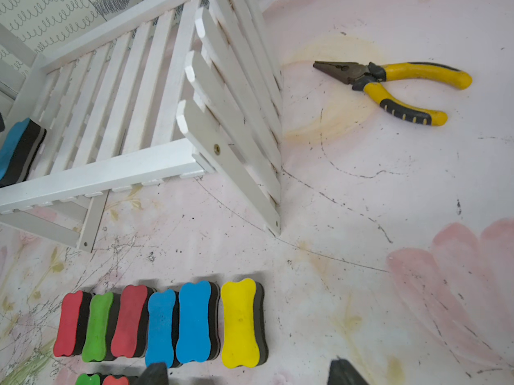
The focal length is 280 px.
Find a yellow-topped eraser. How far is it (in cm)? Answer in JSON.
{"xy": [244, 351], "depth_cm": 23.7}
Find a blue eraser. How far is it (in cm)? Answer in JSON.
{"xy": [162, 303], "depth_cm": 29.4}
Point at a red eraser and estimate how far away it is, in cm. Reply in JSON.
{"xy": [75, 310], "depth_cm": 34.4}
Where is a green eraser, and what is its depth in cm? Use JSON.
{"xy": [89, 383], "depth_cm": 29.7}
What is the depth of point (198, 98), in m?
0.17
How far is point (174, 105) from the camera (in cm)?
21.6
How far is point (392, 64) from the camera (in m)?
0.29
